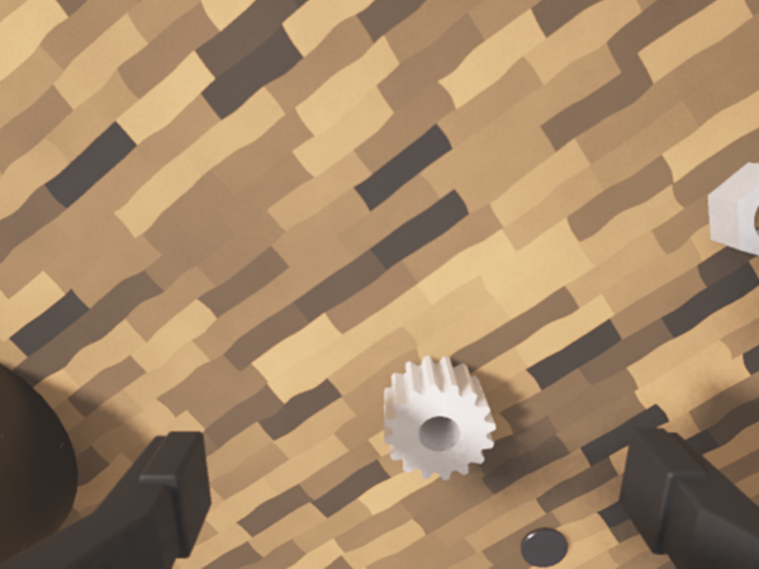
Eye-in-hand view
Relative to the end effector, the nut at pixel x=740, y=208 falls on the right.
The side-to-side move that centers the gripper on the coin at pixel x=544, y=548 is 5.8 centimetres right.
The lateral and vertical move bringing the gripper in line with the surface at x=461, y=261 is 2.0 centimetres right and 3.0 centimetres up.
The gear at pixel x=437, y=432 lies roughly 6.2 centimetres from the fingertips.
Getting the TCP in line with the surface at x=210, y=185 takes 6.2 centimetres left and 5.5 centimetres up.
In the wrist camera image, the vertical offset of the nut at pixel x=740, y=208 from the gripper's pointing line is 5.0 centimetres up.
